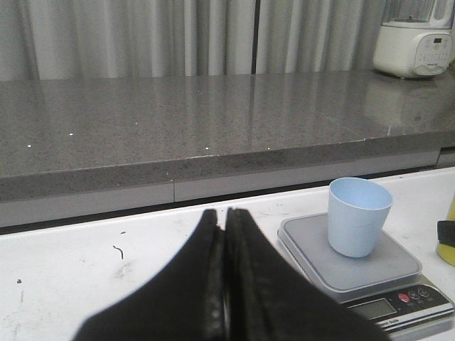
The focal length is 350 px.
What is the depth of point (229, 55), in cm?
120.8
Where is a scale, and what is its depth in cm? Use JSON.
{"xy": [382, 285], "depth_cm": 42.1}
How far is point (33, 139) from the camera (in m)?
0.63
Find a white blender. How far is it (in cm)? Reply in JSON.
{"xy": [414, 44], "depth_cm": 112.1}
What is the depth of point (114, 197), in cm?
57.3
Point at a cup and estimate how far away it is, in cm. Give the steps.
Pixel: (356, 229)
Opposite edges: (357, 257), (361, 178)
Size in pixels = sqrt((361 - 357)^2 + (257 - 178)^2) = 79 px
Actual size: about 10.2 cm
Depth = focal length * actual size / size in pixels = 350 * 10.2 / 79 = 45.2 cm
